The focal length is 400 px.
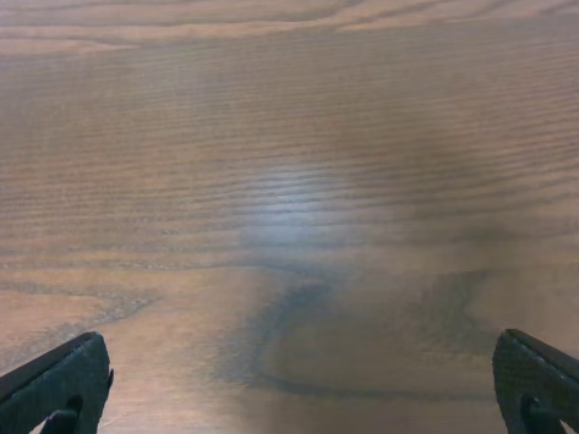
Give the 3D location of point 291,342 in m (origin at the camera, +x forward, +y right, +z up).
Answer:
(0.176, 0.001, -0.056)

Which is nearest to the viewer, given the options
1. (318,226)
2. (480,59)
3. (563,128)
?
(318,226)

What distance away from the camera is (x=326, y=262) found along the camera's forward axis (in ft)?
0.633

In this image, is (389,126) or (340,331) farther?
(389,126)

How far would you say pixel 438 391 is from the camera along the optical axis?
163 mm

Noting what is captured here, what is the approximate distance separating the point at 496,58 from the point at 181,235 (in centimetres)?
22.4

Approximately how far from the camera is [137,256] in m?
0.199

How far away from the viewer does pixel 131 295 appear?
0.623 feet

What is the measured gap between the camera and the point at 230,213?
208 mm

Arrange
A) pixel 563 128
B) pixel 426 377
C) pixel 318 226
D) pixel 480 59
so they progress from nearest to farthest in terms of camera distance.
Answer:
pixel 426 377 → pixel 318 226 → pixel 563 128 → pixel 480 59

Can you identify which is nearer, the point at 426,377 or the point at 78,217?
the point at 426,377

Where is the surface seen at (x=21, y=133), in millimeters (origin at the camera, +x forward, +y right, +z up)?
(240, -162, 50)

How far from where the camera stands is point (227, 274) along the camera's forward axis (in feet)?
0.631

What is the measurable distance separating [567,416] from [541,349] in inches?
0.53

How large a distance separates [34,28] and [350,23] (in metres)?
0.226

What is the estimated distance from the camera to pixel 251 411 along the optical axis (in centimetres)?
16.4

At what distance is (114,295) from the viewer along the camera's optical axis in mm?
190

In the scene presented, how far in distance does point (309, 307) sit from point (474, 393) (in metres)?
0.077

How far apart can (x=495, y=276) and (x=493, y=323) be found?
0.022 m

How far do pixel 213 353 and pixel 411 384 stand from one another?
0.086 m

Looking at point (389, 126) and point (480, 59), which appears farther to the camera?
point (480, 59)

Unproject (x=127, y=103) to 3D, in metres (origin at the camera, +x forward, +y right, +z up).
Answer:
(0.248, -0.101, 0.071)

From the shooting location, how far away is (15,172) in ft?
0.744
